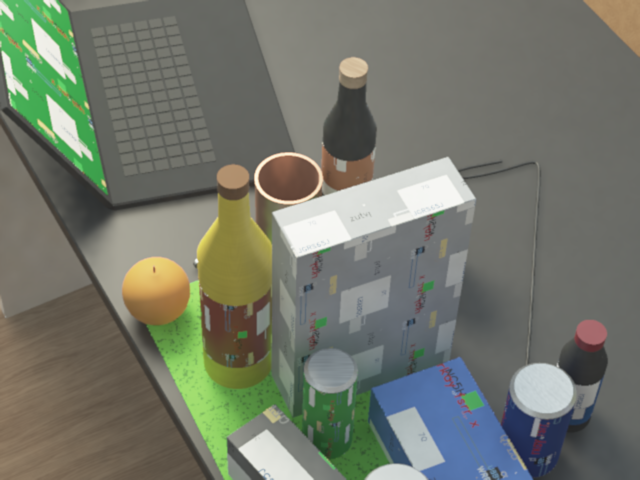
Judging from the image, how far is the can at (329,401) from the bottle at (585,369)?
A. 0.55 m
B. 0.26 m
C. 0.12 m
B

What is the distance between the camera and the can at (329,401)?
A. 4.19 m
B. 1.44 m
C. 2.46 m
B

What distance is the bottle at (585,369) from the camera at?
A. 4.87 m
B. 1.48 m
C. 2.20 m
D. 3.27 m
B

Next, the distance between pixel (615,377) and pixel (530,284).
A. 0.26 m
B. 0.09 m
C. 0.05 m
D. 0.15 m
D

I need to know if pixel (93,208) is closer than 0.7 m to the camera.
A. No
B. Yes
A

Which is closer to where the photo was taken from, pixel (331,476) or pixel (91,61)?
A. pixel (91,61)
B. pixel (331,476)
B

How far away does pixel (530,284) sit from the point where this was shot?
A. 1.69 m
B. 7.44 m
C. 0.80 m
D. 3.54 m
A

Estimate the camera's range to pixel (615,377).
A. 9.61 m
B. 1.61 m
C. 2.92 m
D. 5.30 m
B

